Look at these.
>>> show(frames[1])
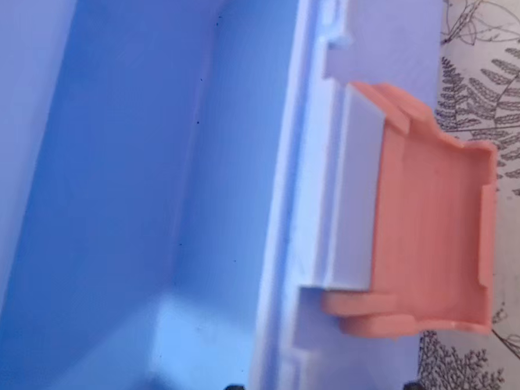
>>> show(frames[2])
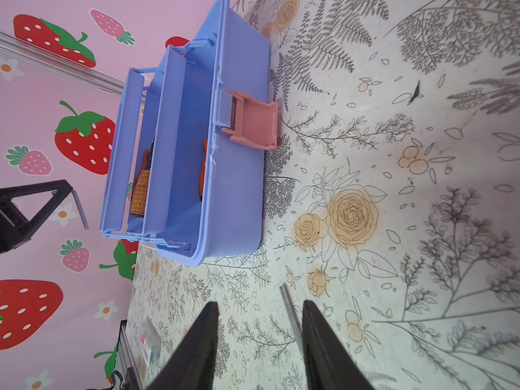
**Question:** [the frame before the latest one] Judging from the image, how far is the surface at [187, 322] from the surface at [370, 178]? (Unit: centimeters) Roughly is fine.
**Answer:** Best guess: 13 cm.

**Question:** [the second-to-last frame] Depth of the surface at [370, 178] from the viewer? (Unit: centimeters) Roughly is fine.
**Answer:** The depth is 7 cm.

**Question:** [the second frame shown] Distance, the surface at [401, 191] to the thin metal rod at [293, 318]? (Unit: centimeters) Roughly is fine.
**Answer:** Somewhere around 13 cm.

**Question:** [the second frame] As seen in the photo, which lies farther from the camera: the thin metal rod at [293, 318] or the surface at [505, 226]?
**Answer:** The thin metal rod at [293, 318] is deeper.

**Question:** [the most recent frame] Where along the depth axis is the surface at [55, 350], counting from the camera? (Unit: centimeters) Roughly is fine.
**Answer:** The camera is 64 cm from the surface at [55, 350].

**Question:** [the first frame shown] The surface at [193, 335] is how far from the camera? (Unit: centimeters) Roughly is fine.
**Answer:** About 17 cm from the camera.

